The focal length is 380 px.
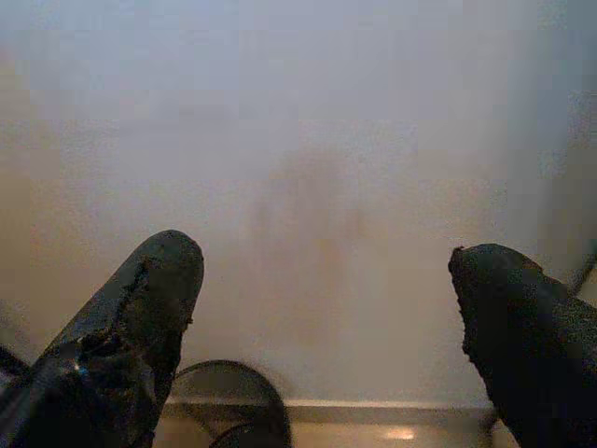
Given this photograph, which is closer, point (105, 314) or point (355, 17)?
point (105, 314)

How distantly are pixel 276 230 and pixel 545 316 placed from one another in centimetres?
33.1

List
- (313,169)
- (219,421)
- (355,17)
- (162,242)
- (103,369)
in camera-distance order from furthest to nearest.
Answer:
1. (219,421)
2. (313,169)
3. (355,17)
4. (162,242)
5. (103,369)

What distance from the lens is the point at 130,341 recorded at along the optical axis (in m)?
0.064

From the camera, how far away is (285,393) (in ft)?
2.261

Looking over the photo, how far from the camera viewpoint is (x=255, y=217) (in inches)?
15.01

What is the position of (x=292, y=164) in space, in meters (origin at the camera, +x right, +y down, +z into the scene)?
(-0.006, -0.049, 0.331)

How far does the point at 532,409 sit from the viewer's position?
0.229 ft

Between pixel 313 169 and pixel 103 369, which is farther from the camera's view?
pixel 313 169

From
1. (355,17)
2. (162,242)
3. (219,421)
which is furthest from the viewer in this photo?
(219,421)

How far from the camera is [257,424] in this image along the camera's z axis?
0.762 meters

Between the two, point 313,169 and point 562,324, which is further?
point 313,169

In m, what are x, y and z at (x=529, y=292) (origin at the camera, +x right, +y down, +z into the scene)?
(0.045, 0.014, 0.072)

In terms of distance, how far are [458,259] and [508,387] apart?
1.29 inches

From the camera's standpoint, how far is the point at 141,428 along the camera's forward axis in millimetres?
65

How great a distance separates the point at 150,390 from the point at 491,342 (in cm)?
7.1

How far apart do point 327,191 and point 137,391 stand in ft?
0.974

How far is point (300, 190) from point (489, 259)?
0.270 meters

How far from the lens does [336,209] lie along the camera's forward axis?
1.195 feet

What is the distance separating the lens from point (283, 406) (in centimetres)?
70.6

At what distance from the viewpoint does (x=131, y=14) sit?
25.2 centimetres

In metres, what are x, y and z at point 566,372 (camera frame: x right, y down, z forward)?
(0.044, 0.025, 0.062)
